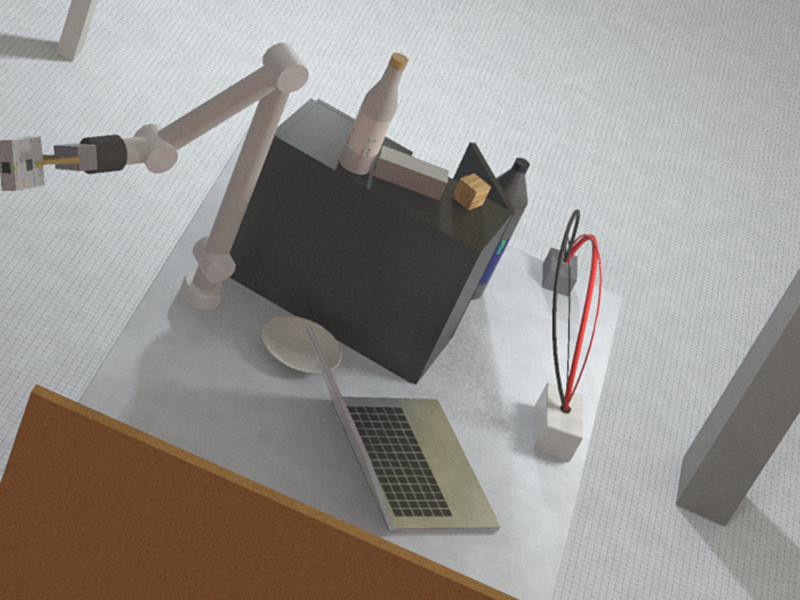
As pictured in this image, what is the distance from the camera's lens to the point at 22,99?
5.08 m

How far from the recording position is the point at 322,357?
3242mm

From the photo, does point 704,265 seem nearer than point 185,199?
No

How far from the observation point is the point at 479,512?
333.6cm

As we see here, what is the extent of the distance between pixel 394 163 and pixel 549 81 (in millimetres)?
2873

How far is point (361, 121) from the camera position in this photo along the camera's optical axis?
3384mm

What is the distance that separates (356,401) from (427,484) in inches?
8.38

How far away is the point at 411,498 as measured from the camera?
3.30 metres

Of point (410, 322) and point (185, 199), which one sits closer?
point (410, 322)

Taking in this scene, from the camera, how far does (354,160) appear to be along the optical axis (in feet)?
11.23

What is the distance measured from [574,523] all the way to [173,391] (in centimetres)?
152.6

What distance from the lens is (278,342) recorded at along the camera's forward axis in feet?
11.52

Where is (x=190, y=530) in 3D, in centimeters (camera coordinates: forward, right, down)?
(276.6, -29.8, 32.8)

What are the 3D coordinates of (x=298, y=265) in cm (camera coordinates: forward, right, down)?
(354.3, -18.5, -6.3)

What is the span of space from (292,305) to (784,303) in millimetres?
1453

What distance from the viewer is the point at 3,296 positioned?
175.21 inches
